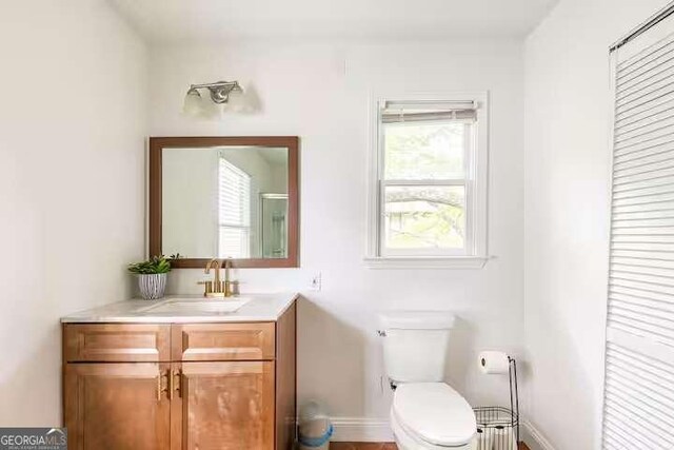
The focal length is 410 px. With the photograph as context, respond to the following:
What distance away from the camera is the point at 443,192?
8.38 ft

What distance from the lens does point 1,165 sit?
1438 millimetres

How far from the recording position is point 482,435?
228 centimetres

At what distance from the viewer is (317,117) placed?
98.7 inches

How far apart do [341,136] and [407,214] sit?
63 centimetres

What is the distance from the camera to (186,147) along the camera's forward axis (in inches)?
99.3

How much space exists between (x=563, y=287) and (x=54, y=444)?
2.40 metres

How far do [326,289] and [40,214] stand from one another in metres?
1.48

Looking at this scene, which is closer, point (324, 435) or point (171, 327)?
point (171, 327)

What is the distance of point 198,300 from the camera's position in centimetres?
234

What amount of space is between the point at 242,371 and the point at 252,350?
0.31ft

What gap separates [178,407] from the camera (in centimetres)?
176

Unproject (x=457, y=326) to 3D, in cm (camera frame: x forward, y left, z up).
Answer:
(248, -73, -61)

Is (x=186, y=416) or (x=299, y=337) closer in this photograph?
(x=186, y=416)

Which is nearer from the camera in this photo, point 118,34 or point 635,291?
point 635,291

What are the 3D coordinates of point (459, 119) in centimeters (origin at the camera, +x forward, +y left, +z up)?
(252, -75, 65)

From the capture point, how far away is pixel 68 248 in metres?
1.79

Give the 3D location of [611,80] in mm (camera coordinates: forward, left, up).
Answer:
(1680, -1124, 591)

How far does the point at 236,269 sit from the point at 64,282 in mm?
922

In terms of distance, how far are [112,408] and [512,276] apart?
2.21 meters

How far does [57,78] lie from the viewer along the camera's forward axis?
1.71 metres
